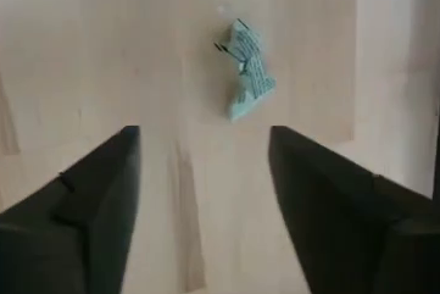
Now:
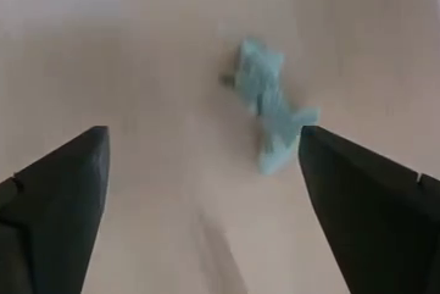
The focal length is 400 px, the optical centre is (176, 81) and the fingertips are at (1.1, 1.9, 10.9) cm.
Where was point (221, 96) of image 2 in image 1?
[213, 57]
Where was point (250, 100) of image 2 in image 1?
[239, 62]
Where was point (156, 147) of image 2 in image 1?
[155, 88]
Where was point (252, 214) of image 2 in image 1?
[215, 152]
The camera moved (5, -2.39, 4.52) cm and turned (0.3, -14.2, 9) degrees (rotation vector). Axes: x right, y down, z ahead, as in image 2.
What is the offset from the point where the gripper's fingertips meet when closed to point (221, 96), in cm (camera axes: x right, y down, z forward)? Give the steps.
Same point in image 1: (213, 57)
Lens distortion: small
Without the rotation = (213, 57) rotated by (-0.3, 14.2, -9) degrees = (313, 44)
Disparity in x = 313 - 221 = 92 px
Pixels from centre = 313 - 176 = 137 px
Depth = (focal length · move right - pixels from centre · move ahead) / disparity = (400 · 5 - 137 · 4.52) / 92 = (2000 - 619.24) / 92 = 1380.76 / 92 = 15.0 cm
Right of the camera = (x - centre x) · depth / focal length = (221 - 176) · 15.0 / 400 = 1.7 cm
Down from the camera = (y - centre y) · depth / focal length = (96 - 81) · 15.0 / 400 = 0.6 cm
Offset = (right, down, depth) - fingertips = (1.7, 0.6, 15.0) - (1.1, 1.9, 10.9) = (0.6, -1.3, 4.1) cm
Between the fingers? no
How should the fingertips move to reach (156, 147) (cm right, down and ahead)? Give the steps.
Same point in image 1: (155, 88)
Lens distortion: small
Without the rotation = (155, 88) rotated by (-0.3, 14.2, -9) degrees = (256, 86)
Disparity in x = 256 - 156 = 100 px
Pixels from centre = 256 - 176 = 80 px
Depth = (focal length · move right - pixels from centre · move ahead) / disparity = (400 · 5 - 80 · 4.52) / 100 = (2000 - 361.6) / 100 = 1638.4 / 100 = 16.4 cm
Right of the camera = (x - centre x) · depth / focal length = (156 - 176) · 16.4 / 400 = -0.8 cm
Down from the camera = (y - centre y) · depth / focal length = (147 - 81) · 16.4 / 400 = 2.7 cm
Offset = (right, down, depth) - fingertips = (-0.8, 2.7, 16.4) - (1.1, 1.9, 10.9) = (-1.9, 0.8, 5.5) cm
Between the fingers? no
